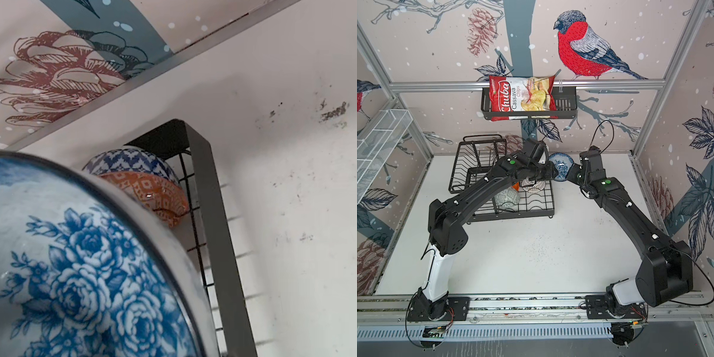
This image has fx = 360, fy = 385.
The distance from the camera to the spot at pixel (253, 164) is 36.8 cm.
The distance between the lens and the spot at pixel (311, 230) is 31.7 cm.
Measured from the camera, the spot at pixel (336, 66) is 34.6 cm away.
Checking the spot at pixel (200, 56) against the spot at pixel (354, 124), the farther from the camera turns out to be the spot at pixel (200, 56).
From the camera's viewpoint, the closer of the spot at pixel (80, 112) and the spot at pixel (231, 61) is the spot at pixel (231, 61).
